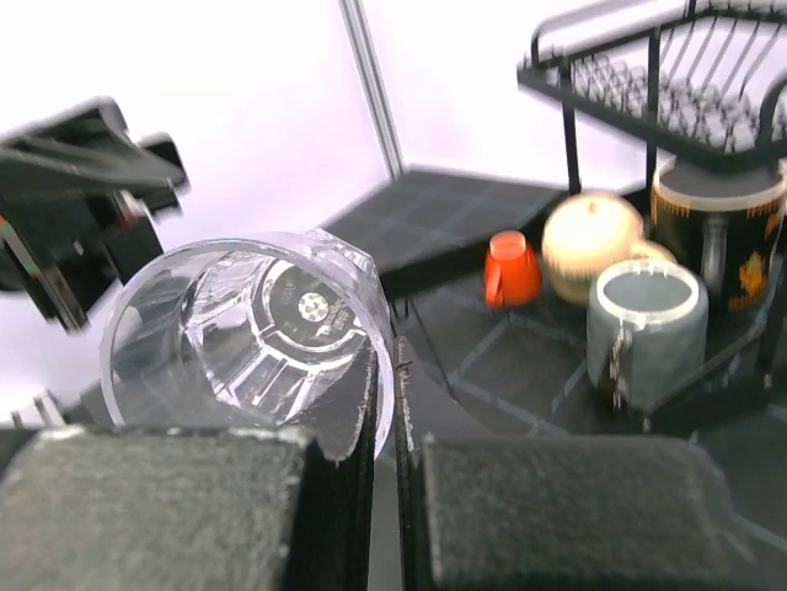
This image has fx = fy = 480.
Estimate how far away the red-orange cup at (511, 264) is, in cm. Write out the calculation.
Actual size ≈ 8.1 cm
Edges: (509, 232), (515, 305)
Size in the image = sqrt((515 - 509)^2 + (305 - 232)^2) = 73 px
Distance from the camera = focal length * actual size / size in the image = 480 * 8.1 / 73 = 53.3 cm
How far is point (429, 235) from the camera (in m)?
0.741
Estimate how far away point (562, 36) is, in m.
0.638
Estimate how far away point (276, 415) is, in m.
0.169
